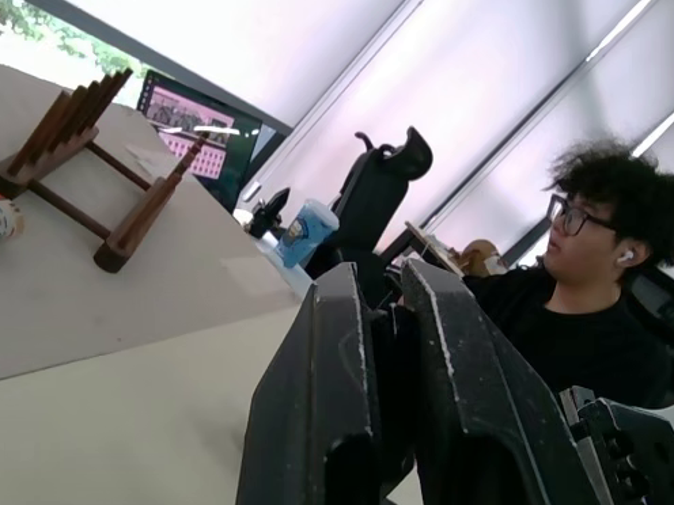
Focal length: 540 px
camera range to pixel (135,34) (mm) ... 938
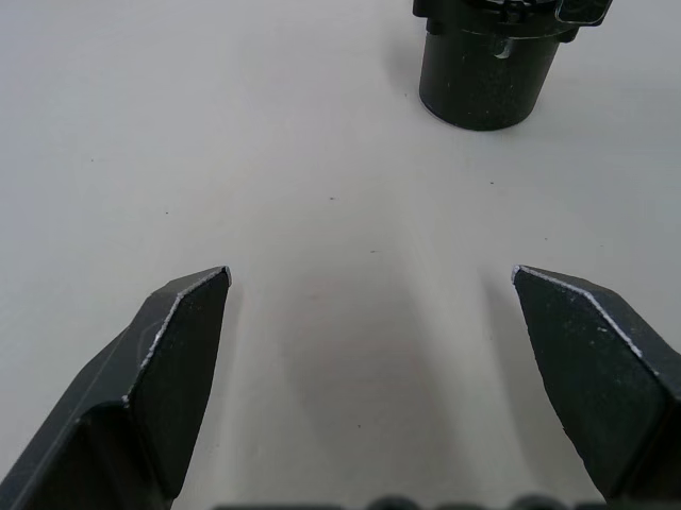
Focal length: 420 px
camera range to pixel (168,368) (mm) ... 66
